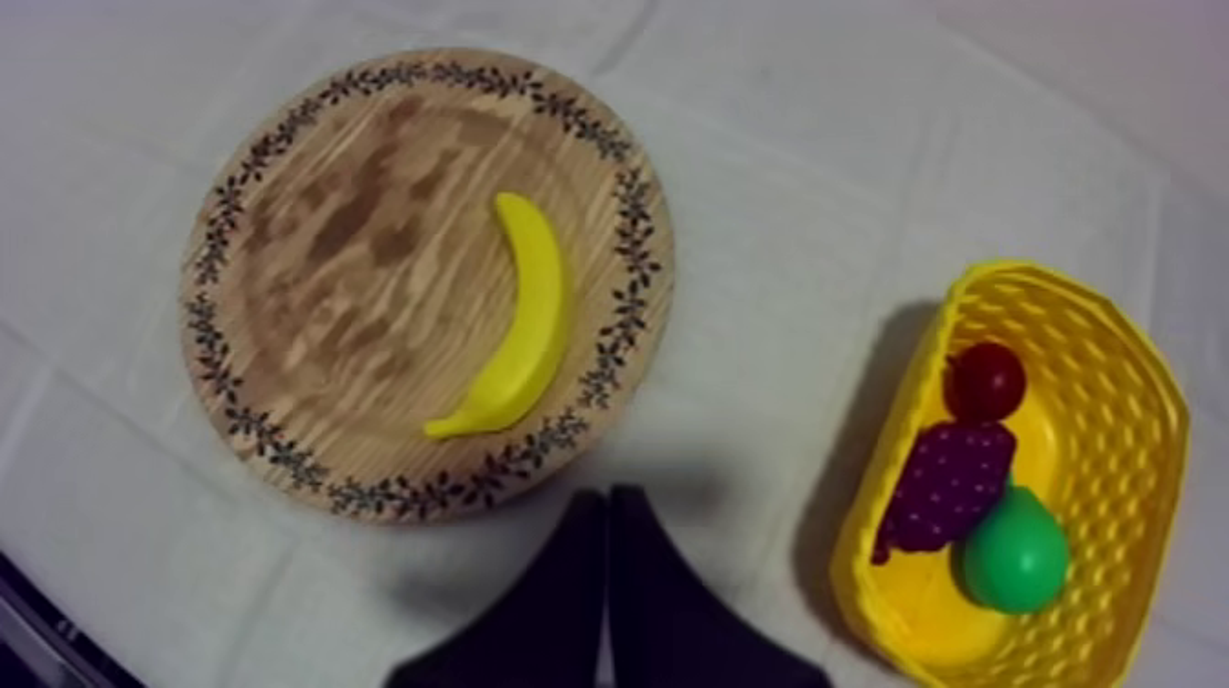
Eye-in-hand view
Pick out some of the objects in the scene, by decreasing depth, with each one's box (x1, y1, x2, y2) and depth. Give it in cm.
round wooden plate: [181, 49, 673, 521], 39.5 cm
red toy apple: [947, 342, 1026, 423], 36.9 cm
yellow plastic basket: [830, 262, 1189, 688], 36.7 cm
yellow toy banana: [424, 192, 572, 439], 35.1 cm
purple toy grapes: [872, 423, 1017, 564], 34.2 cm
green toy fruit: [962, 487, 1070, 615], 32.7 cm

